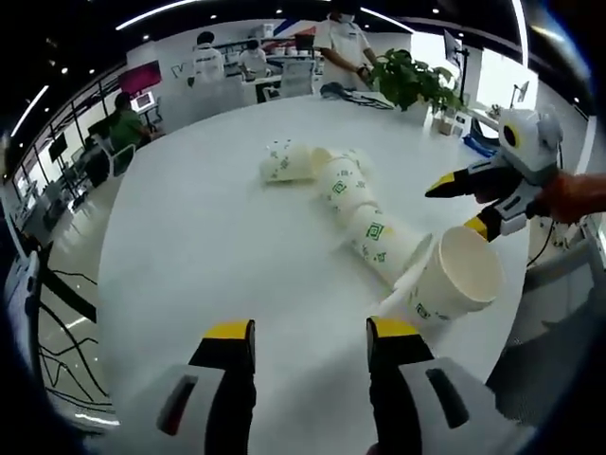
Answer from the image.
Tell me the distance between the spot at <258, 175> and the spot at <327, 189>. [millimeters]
The distance is about 170 mm.
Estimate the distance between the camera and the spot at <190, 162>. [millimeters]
Close to 447 mm.
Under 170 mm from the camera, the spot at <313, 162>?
Nope
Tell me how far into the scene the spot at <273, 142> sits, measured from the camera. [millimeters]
Its depth is about 485 mm.
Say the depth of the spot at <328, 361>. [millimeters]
Somewhere near 160 mm.
